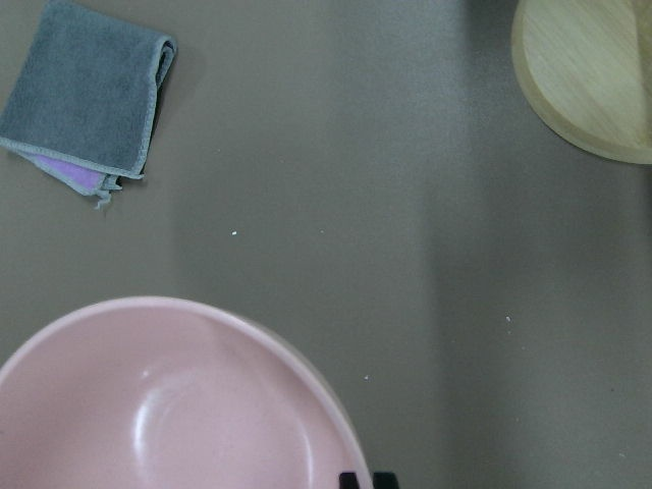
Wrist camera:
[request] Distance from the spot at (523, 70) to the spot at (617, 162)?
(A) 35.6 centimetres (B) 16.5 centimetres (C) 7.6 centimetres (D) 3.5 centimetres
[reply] (C) 7.6 centimetres
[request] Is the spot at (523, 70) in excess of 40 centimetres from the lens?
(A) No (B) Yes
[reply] (A) No
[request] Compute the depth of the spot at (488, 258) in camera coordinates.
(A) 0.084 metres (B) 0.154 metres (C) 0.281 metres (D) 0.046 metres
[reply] (C) 0.281 metres
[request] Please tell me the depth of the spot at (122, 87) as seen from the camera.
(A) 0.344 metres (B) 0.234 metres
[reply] (A) 0.344 metres
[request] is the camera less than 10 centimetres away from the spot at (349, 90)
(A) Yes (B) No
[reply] (B) No
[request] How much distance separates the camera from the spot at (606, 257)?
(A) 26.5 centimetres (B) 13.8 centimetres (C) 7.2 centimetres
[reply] (A) 26.5 centimetres
